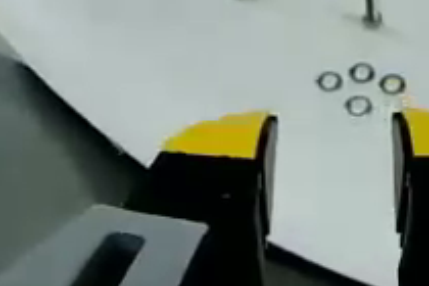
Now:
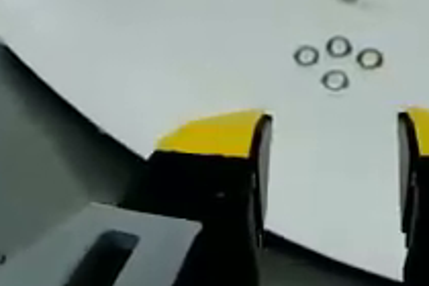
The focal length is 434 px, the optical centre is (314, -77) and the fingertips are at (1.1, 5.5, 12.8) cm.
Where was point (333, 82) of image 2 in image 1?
[356, 107]
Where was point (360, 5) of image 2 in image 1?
[383, 31]
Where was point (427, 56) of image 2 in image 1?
out of view
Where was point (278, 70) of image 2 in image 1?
[301, 95]
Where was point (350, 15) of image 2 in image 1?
[373, 41]
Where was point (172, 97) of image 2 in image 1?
[188, 111]
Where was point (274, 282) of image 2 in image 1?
out of view
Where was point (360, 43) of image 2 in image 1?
[383, 69]
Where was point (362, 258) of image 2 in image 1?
[377, 276]
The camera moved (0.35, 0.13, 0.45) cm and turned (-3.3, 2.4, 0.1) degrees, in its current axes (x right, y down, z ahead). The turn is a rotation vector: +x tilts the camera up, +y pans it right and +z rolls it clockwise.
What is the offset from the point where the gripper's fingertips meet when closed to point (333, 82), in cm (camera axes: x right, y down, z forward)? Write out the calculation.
Match in image 1: (356, 107)
Lens distortion: too large to triangulate
Depth ≈ 28.8 cm
Right of the camera ≈ 1.3 cm
Down from the camera ≈ 11.1 cm
Offset = (right, down, depth) − fingertips = (1.3, 11.1, 28.8) − (1.1, 5.5, 12.8) = (0.2, 5.6, 16.0) cm
Between the fingers? no
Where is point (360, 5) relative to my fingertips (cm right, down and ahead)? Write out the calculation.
Match in image 1: (383, 31)
Lens distortion: small
Without the rotation = (383, 31) rotated by (3.3, -2.4, -0.1) degrees = (364, 4)
Disparity in x = 364 − 360 = 4 px, too small to triangulate
Depth ≈ 33.8 cm
Right of the camera = (x − centre x) × depth / focal length = (360 − 314) × 33.8 / 434 = 3.6 cm
Down from the camera = (y − centre y) × depth / focal length = (5 − (-77)) × 33.8 / 434 = 6.4 cm
Offset = (right, down, depth) − fingertips = (3.6, 6.4, 33.8) − (1.1, 5.5, 12.8) = (2.5, 0.9, 21.0) cm
Between the fingers? no
